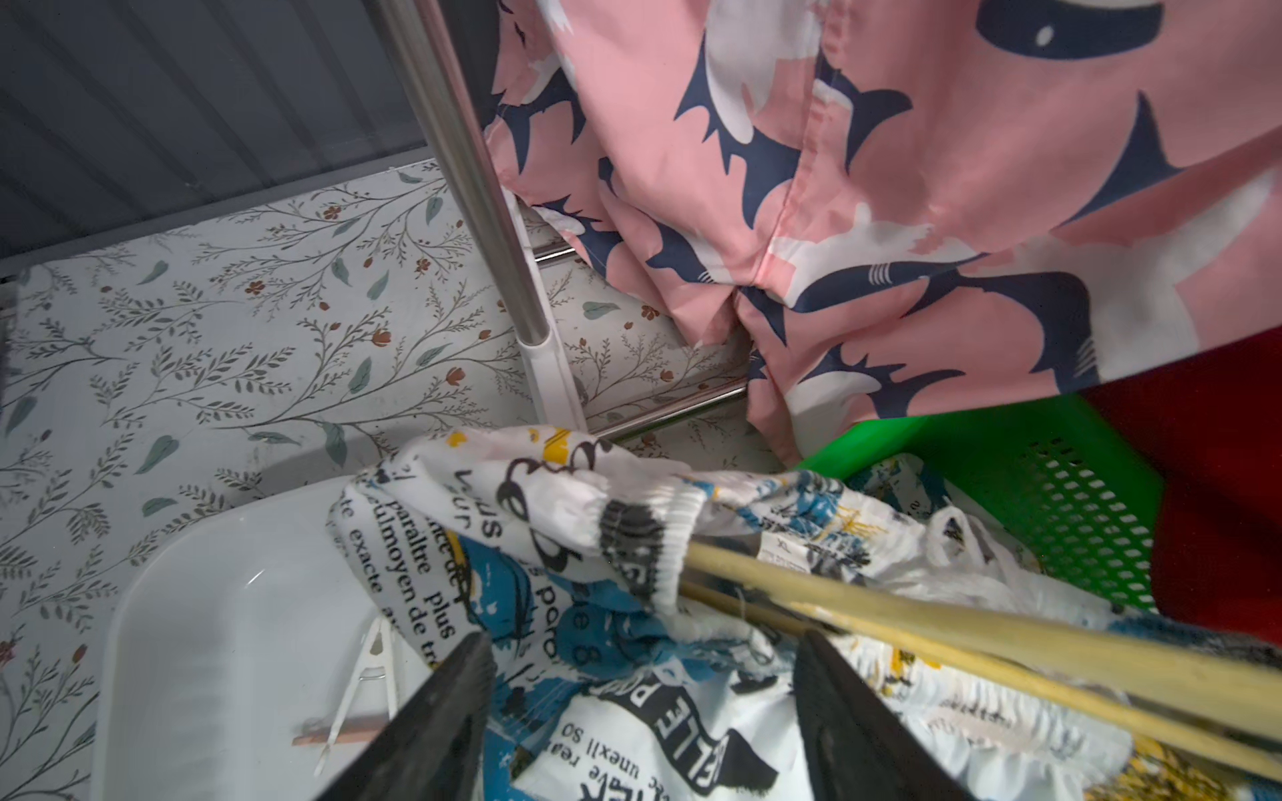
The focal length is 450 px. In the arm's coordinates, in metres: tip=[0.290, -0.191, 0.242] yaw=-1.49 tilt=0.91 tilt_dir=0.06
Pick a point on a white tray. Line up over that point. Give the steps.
White tray: pixel (208, 625)
Spot straight below the gripper: (632, 634)
Error right in the image: about -0.266 m
Error up in the image: about 0.006 m
Image right, in the arm's axes = (cos(yaw), sin(yaw)) = (cos(-1.49), sin(-1.49)) = (0.081, -0.997)
Image up, in the arm's axes = (-sin(yaw), cos(yaw)) = (0.997, 0.081)
Move = error right * image right + error up * image up = -0.266 * (0.081, -0.997) + 0.006 * (0.997, 0.081) = (-0.016, 0.266) m
New position = tip + move = (0.290, -0.191) + (-0.016, 0.266) = (0.274, 0.075) m
Distance to move = sqrt((-0.016)^2 + 0.266^2) = 0.266 m
Lined up to begin with (within 0.02 m)? 0.266 >= 0.02, so no
